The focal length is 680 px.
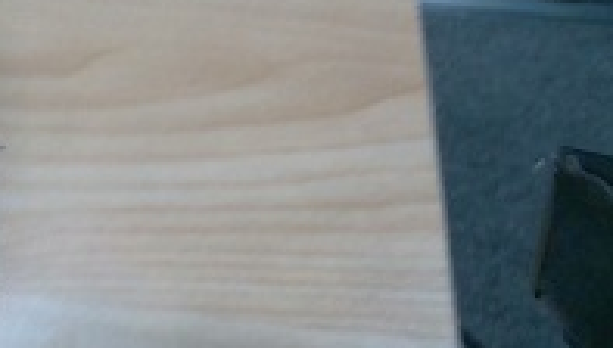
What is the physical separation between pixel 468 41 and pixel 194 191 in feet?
3.699

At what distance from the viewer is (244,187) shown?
0.549 feet

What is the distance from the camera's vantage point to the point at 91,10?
0.212 meters

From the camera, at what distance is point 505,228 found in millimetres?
958

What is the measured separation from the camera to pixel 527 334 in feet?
2.805

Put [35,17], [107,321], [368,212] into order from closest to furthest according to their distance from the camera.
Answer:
1. [107,321]
2. [368,212]
3. [35,17]

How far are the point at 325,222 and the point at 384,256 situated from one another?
0.016 metres

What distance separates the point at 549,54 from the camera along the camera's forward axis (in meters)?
1.213

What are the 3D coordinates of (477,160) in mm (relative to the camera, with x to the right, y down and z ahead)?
(243, -21, 1039)

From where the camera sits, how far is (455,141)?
3.486 ft

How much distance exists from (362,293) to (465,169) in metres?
0.901

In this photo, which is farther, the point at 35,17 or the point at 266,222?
the point at 35,17

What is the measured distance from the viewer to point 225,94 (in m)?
0.190

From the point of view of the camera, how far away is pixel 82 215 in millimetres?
157

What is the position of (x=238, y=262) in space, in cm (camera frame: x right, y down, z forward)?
(-1.6, 2.0, 15.3)

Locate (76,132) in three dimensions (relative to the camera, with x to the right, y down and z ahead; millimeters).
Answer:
(-62, -11, 176)

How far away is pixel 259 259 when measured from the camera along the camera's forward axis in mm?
154

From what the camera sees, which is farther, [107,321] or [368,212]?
[368,212]

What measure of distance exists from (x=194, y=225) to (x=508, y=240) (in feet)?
2.760

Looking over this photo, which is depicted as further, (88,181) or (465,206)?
(465,206)

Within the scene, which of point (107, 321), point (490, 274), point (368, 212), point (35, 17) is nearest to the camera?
point (107, 321)

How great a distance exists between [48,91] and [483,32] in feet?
3.769

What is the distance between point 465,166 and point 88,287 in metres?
0.926
